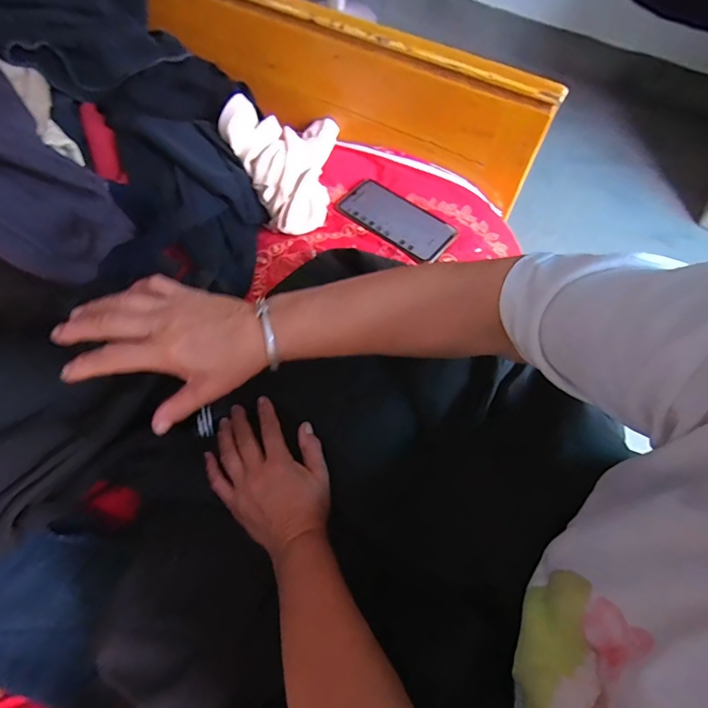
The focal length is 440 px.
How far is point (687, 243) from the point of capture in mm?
1423

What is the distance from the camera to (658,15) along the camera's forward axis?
1454 millimetres

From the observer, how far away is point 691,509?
0.737 feet

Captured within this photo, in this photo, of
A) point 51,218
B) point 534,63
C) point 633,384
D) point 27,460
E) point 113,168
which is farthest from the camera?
point 534,63

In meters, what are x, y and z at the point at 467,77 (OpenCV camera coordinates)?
(0.135, -0.329, 0.522)

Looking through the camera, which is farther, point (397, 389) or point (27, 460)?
point (397, 389)

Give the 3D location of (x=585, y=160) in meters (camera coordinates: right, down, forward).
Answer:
(0.767, -0.642, 1.452)

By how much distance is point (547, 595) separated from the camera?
29.3 cm

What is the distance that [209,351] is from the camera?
1.092ft

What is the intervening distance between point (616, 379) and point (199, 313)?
0.29 metres

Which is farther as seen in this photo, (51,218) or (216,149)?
(216,149)

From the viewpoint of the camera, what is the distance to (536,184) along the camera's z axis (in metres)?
1.38

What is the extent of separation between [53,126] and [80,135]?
3.0 cm

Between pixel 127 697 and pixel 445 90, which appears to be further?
pixel 445 90

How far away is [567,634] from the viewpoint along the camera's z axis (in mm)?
260

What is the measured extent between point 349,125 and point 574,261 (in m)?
0.47

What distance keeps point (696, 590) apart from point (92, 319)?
0.40 metres

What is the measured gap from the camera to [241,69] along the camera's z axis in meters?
0.66

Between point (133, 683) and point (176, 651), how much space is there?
0.03m

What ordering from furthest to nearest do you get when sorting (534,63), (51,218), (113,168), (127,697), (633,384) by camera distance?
1. (534,63)
2. (113,168)
3. (51,218)
4. (127,697)
5. (633,384)

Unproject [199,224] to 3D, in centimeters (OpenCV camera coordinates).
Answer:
(-19.0, -16.0, 54.1)

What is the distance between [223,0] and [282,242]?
330 mm

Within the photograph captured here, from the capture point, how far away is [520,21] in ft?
5.86
